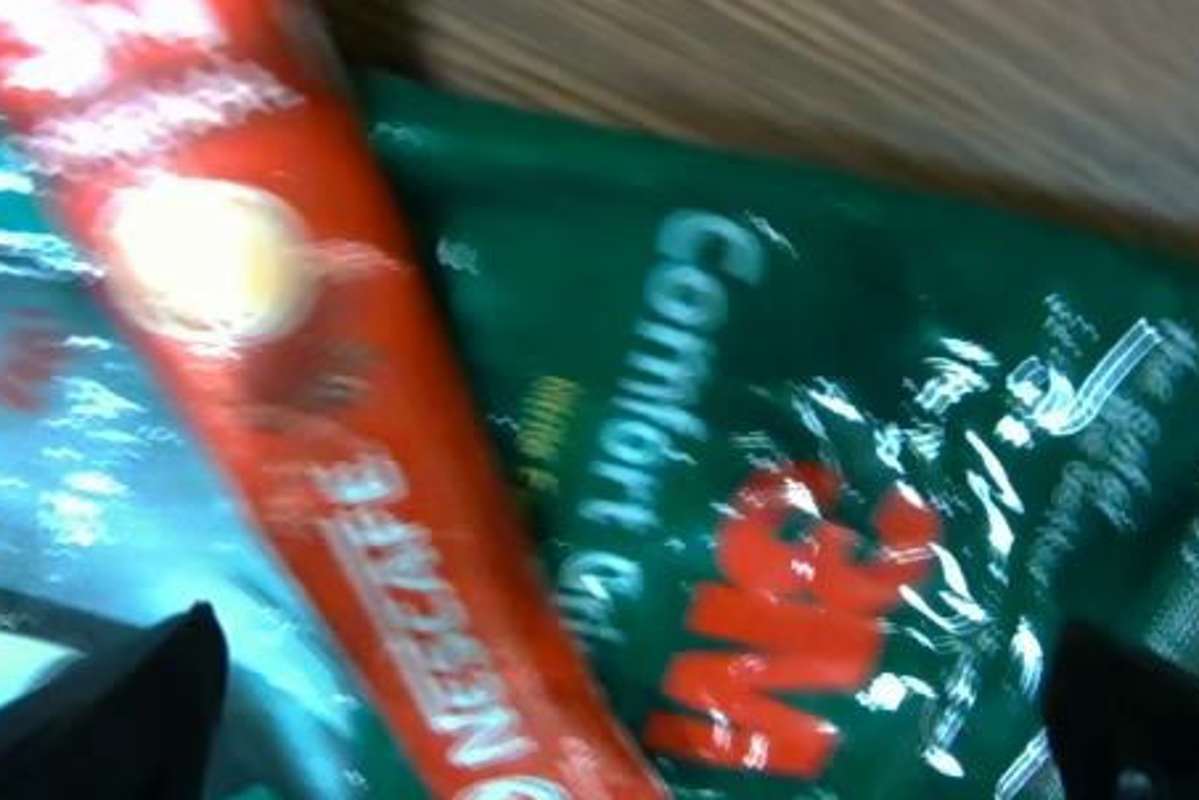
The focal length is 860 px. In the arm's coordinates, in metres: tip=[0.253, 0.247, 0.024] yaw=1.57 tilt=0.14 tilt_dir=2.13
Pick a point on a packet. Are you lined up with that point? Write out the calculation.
Packet: at (787, 348)
Going straight down, the gripper lands at: (612, 528)
Error right in the picture ≈ 0.023 m
Error up in the picture ≈ 0.026 m
Picture right, in the arm's axes = (cos(yaw), sin(yaw)) = (cos(1.57), sin(1.57)) = (0.001, 1.000)
Picture up, in the arm's axes = (-sin(yaw), cos(yaw)) = (-1.000, 0.001)
Move = error right · picture right + error up · picture up = 0.023 · (0.001, 1.000) + 0.026 · (-1.000, 0.001) = (-0.026, 0.023) m
Goal = tip + move = (0.253, 0.247) + (-0.026, 0.023) = (0.227, 0.270) m
Distance to move = √((-0.026)² + 0.023²) = 0.035 m
Lined up (within 0.02 m)? 0.035 ≥ 0.02, so no
